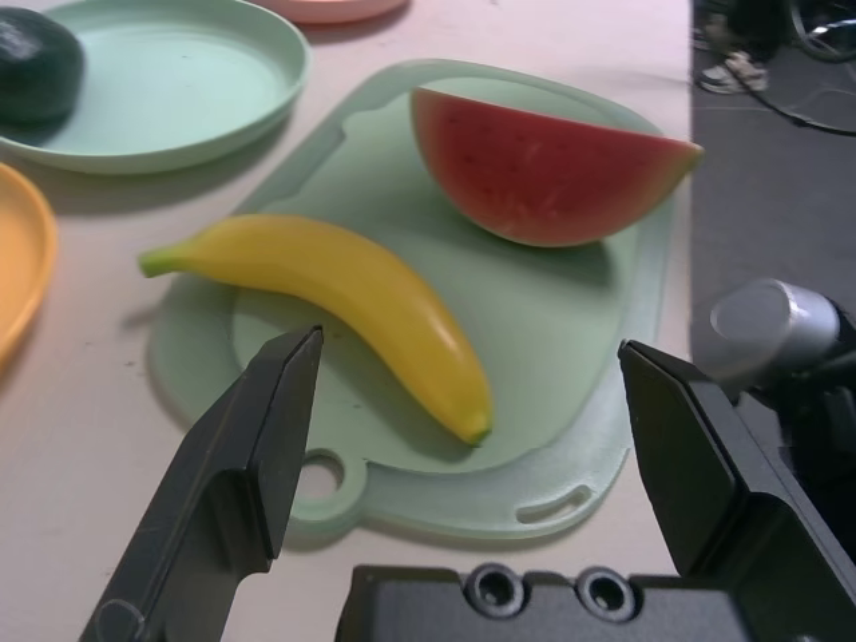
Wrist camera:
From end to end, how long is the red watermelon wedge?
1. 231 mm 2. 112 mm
2

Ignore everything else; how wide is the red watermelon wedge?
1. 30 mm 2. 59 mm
2

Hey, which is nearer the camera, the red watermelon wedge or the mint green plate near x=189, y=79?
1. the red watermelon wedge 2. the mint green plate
1

